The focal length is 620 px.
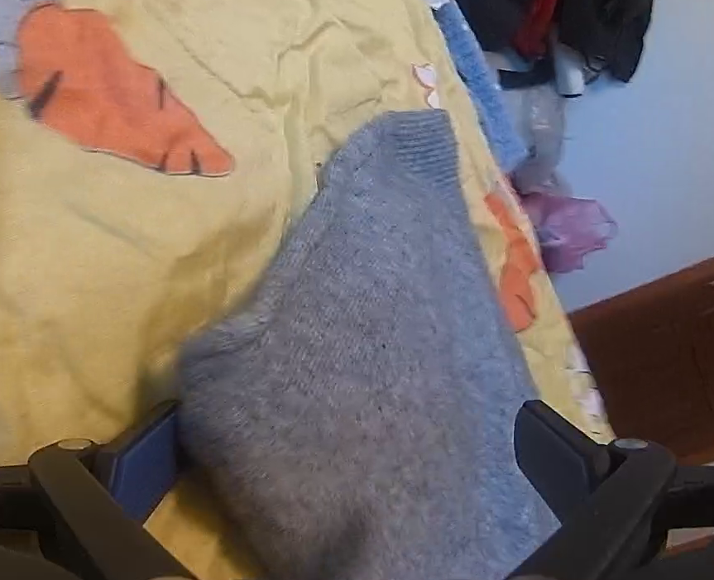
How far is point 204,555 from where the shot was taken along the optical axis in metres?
0.135

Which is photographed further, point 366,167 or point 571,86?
point 571,86

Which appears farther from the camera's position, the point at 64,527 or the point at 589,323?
the point at 589,323

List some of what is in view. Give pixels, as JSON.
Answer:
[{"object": "grey sweater", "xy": [362, 341]}]

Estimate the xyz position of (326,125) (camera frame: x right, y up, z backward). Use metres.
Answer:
(-0.014, 0.077, -0.283)

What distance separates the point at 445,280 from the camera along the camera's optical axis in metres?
0.234

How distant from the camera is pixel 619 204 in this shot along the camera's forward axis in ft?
7.175

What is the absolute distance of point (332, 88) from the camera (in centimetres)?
30.0

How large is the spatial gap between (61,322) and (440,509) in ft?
0.405

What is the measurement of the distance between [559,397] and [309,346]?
384 millimetres

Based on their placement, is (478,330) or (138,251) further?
(478,330)

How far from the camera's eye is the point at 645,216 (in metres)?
2.165

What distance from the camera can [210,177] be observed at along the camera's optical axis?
192 millimetres

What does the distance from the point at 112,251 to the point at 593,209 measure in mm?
1985

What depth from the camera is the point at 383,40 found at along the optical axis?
0.380 meters

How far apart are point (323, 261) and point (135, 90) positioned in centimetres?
7.9

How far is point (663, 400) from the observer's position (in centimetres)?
236.5

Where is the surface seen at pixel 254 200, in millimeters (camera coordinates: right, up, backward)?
(-35, 31, -211)
